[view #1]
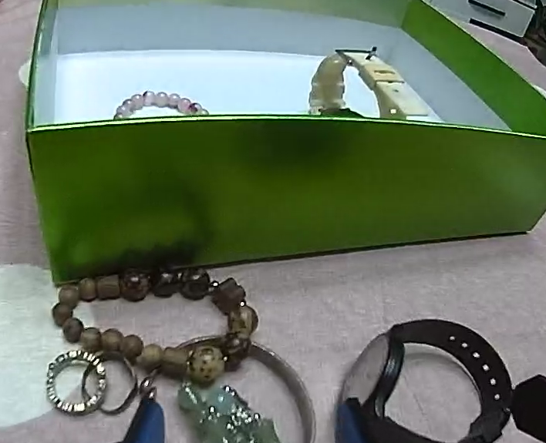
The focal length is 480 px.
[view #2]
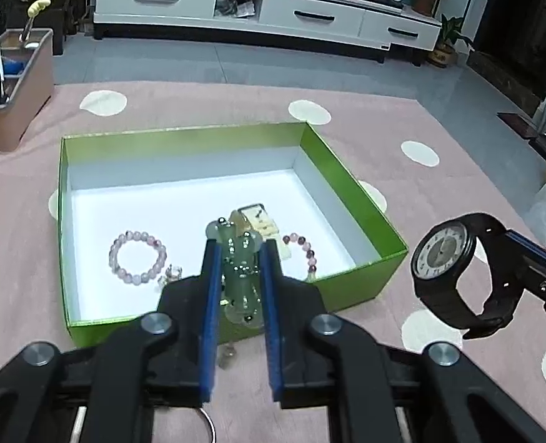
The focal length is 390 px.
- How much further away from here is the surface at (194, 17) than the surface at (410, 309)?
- Roughly 1281 mm.
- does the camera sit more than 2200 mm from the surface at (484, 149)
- No.
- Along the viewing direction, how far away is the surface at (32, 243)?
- Roughly 317 mm.
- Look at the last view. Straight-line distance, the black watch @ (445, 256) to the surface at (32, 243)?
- Roughly 345 mm.
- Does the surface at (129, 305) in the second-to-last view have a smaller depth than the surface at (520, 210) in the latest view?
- Yes.
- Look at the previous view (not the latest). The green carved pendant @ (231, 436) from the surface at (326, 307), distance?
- Roughly 75 mm.
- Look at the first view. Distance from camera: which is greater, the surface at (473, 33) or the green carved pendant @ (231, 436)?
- The surface at (473, 33).
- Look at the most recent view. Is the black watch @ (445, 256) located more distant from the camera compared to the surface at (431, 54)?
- No.
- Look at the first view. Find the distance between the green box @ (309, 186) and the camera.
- Roughly 176 mm.
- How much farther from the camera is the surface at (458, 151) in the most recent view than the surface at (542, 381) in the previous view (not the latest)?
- 508 mm.
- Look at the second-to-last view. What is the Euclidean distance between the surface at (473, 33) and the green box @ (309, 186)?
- Roughly 545 mm.
